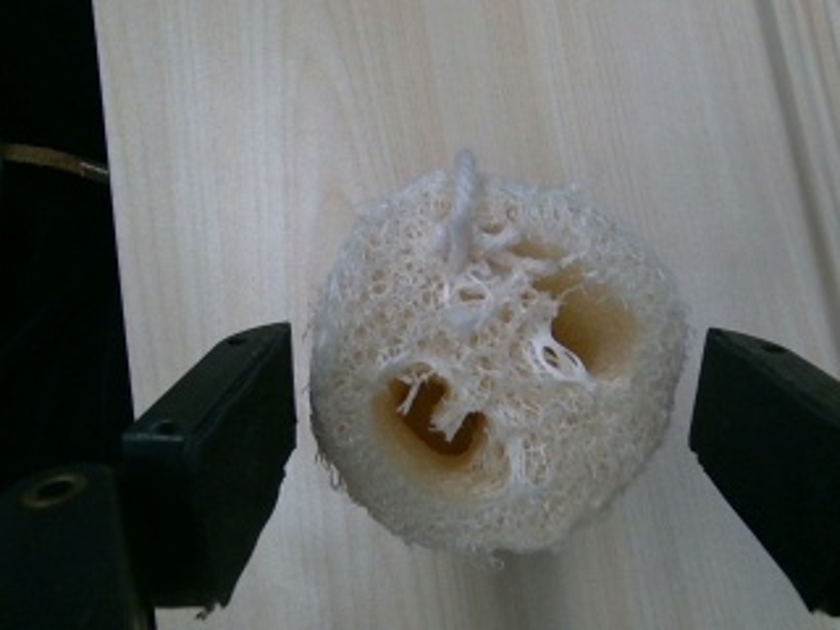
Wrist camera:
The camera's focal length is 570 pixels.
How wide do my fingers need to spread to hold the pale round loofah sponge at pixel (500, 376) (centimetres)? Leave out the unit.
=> 5.9
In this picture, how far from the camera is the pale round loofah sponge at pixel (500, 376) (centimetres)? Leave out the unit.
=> 9.0
